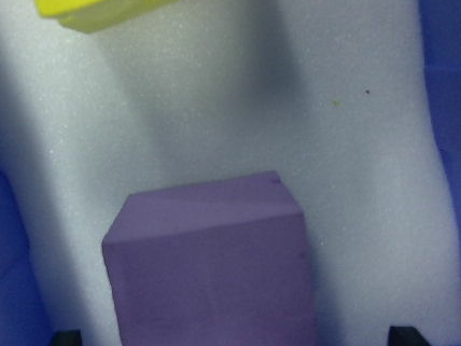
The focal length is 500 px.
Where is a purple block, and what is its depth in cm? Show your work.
Position in the image: (212, 306)
Opposite edges: (116, 316), (313, 288)
Span in pixels = √((313 - 116)² + (316 - 288)²) = 199 px
Actual span ≈ 5.9 cm
Distance = focal length · actual span / span in pixels = 500 · 5.9 / 199 = 14.8 cm
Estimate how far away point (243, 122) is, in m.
0.198
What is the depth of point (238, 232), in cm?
14.4
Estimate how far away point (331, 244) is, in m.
0.206
